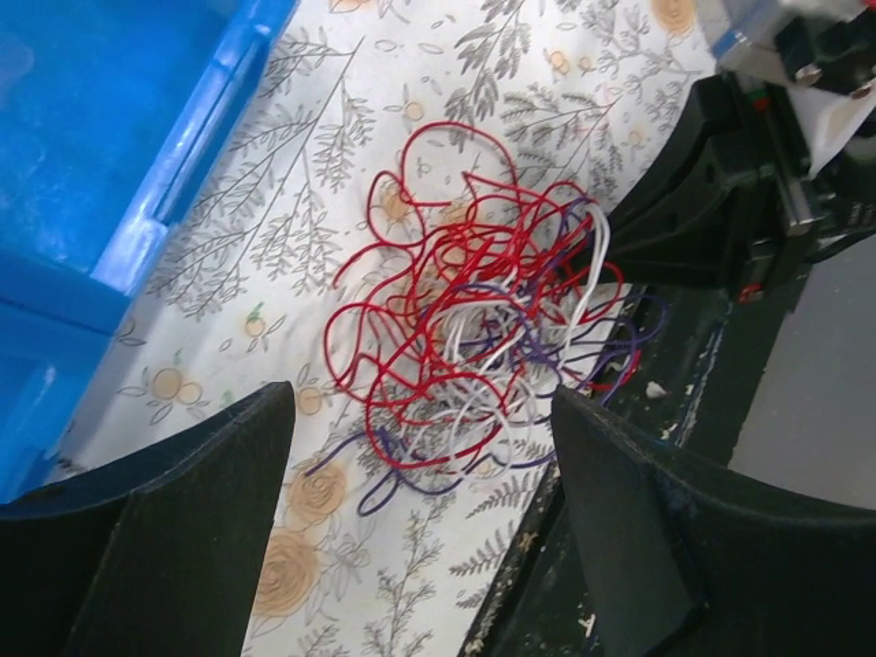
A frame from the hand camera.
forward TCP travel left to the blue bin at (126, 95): 13cm.
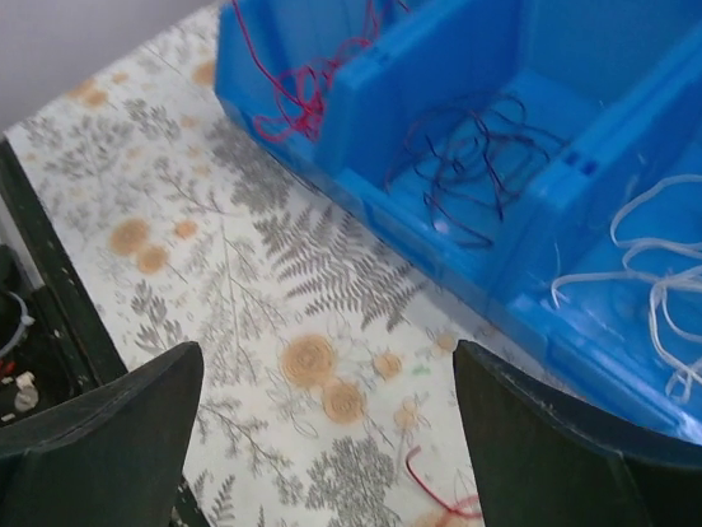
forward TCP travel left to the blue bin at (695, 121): 22cm.
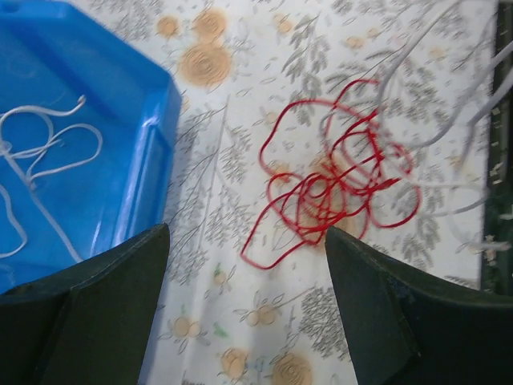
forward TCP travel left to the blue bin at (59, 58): 10cm.
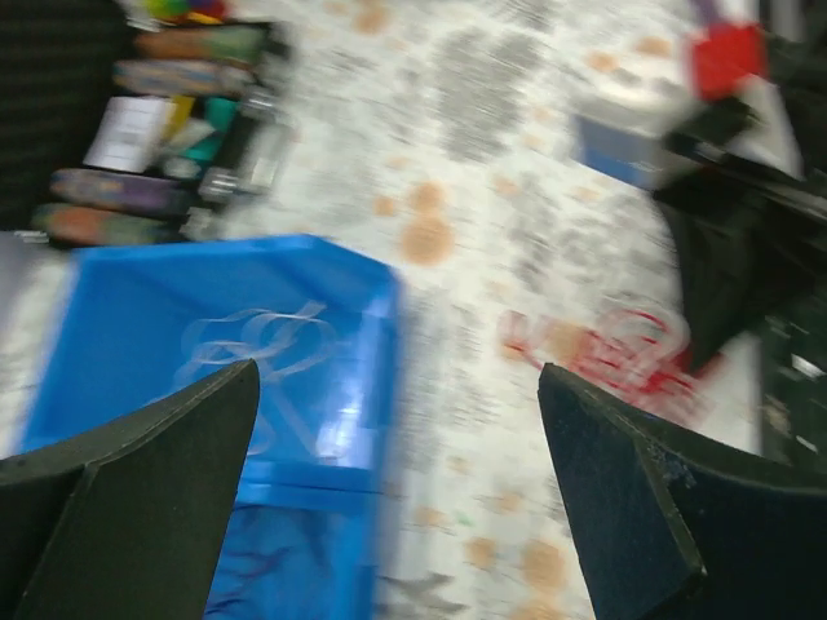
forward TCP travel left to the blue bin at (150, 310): 19cm.
